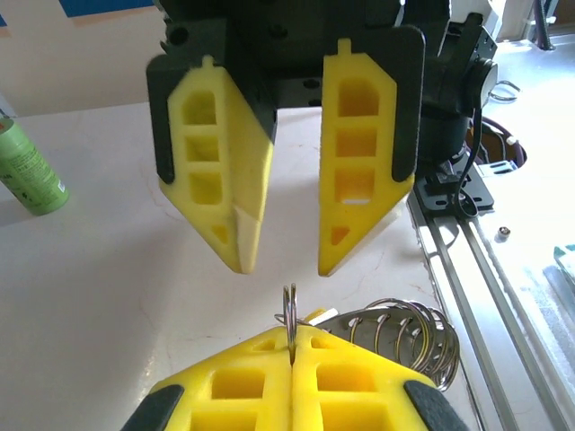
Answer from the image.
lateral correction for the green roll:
left
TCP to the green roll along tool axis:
0.305 meters
